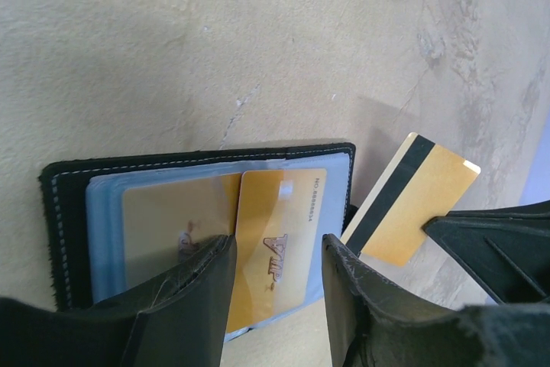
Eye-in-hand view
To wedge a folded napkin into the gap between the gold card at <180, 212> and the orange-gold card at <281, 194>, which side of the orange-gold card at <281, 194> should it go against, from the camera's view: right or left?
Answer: Left.
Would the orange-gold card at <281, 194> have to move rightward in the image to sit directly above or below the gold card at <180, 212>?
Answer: No.
